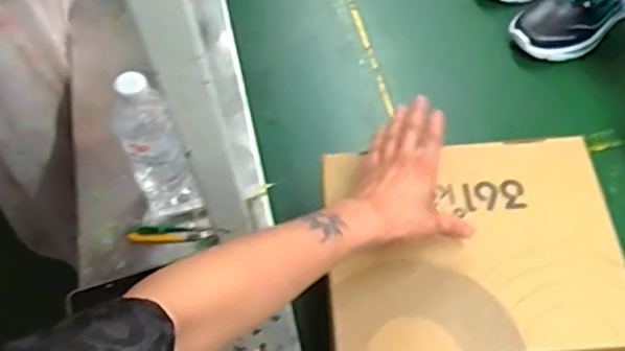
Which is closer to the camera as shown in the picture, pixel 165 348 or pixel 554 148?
pixel 165 348

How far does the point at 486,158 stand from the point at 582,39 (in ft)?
1.033

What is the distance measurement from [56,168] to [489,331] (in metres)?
0.746

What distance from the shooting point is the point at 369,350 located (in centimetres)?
61.4

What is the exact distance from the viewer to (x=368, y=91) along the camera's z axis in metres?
0.906

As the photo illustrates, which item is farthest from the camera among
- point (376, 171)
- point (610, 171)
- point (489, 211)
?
point (610, 171)

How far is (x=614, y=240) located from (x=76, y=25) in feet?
2.576

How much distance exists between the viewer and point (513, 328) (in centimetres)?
61.7

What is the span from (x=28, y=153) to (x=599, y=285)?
808 mm

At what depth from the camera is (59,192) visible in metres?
1.082

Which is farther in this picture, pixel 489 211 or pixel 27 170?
pixel 27 170

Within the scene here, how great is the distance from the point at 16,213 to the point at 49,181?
0.314 ft

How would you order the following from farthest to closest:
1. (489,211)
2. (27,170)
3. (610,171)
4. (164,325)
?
1. (27,170)
2. (610,171)
3. (489,211)
4. (164,325)

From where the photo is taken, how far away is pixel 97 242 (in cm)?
77.5

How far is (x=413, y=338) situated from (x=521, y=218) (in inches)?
7.01

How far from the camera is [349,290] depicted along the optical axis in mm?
656

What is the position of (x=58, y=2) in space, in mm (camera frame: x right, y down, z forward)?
(-346, -235, 876)

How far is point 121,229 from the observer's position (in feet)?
2.551

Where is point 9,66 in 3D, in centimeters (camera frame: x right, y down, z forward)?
(-39.5, -14.2, 84.0)

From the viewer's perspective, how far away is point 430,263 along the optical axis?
2.167ft

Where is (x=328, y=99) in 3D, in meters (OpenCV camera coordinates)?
(0.023, -0.107, 0.906)

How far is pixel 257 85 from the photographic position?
91.4 cm
